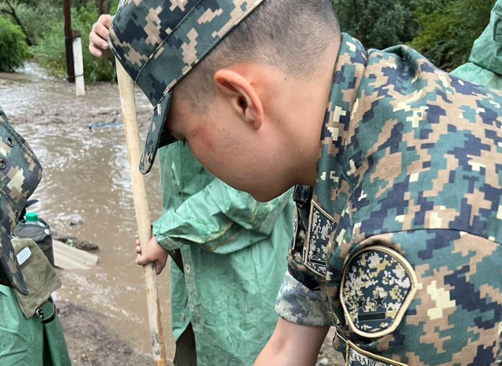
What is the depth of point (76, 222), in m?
5.570
